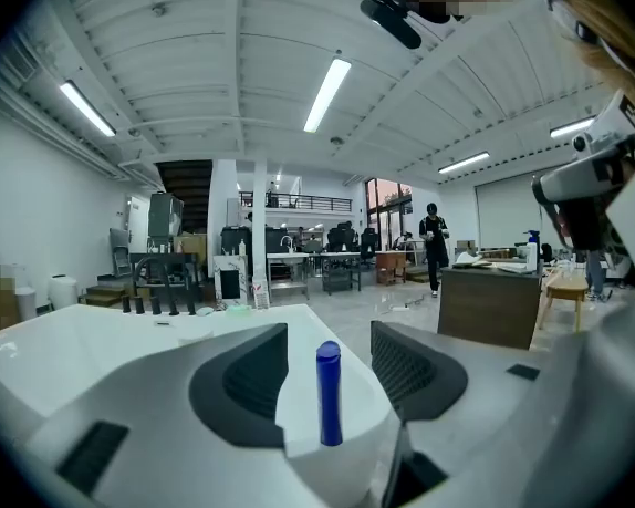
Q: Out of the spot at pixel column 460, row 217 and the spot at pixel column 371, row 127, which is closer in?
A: The spot at pixel column 371, row 127 is closer to the camera.
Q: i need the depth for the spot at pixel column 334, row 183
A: 5.2 meters or so.
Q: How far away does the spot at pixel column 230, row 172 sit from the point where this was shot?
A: Approximately 3.8 meters.
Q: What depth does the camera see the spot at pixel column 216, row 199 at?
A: Roughly 2.9 meters.
